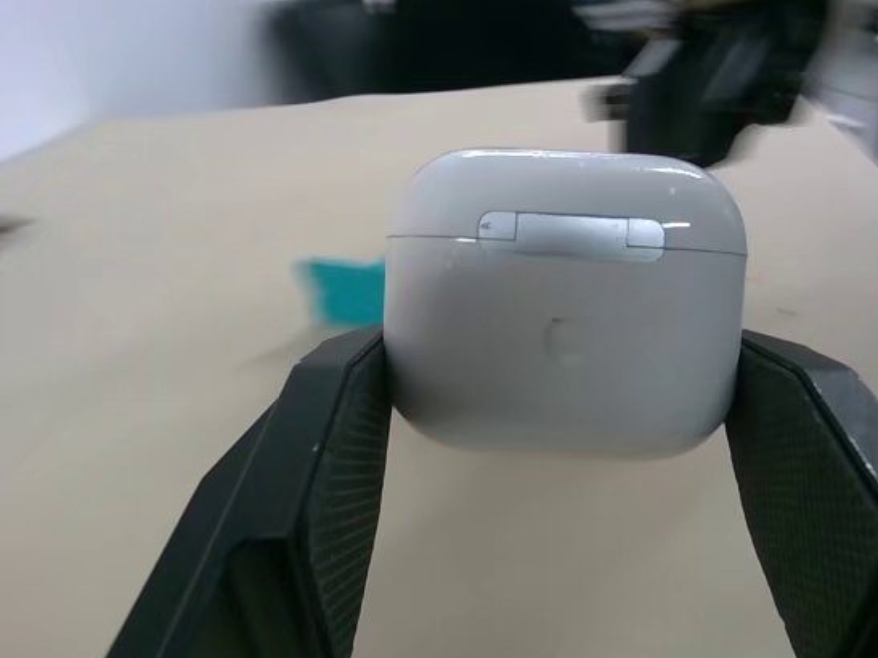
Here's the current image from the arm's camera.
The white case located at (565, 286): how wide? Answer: About 50 mm.
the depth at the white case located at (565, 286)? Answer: About 86 mm.
